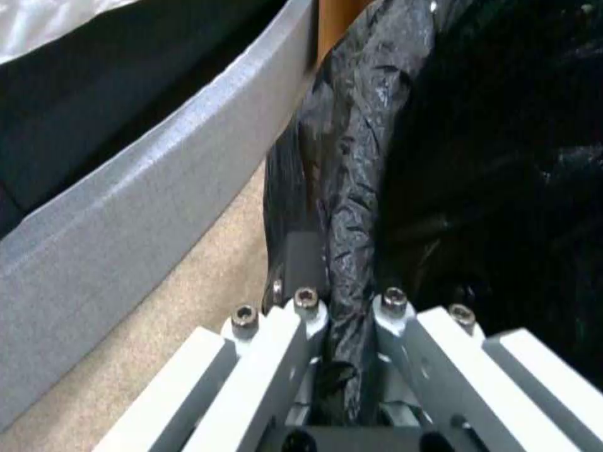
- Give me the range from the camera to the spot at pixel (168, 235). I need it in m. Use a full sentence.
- Along the camera's viewing axis, the spot at pixel (168, 235) is 0.513 m out.
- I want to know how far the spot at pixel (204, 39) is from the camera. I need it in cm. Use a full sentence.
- Measured from the camera, the spot at pixel (204, 39) is 50.7 cm away.
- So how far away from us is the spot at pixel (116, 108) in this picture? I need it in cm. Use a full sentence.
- From the viewpoint of this photo, the spot at pixel (116, 108) is 41.0 cm away.
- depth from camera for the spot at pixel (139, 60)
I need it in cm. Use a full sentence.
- The distance from the camera to the spot at pixel (139, 60) is 42.0 cm.
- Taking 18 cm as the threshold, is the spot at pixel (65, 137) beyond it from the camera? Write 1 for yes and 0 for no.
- 1
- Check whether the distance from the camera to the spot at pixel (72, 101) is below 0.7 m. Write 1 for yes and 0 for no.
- 1
